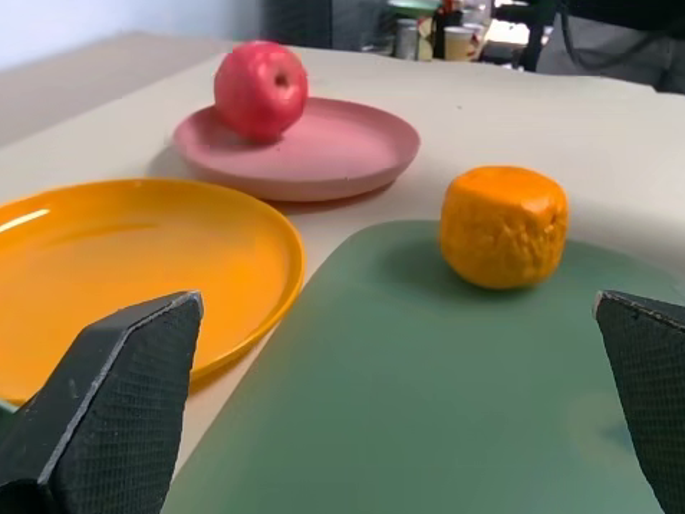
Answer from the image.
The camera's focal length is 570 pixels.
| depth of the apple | 43.3 cm. |
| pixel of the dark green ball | Dark green ball not visible. |
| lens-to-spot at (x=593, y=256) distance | 34.0 cm. |
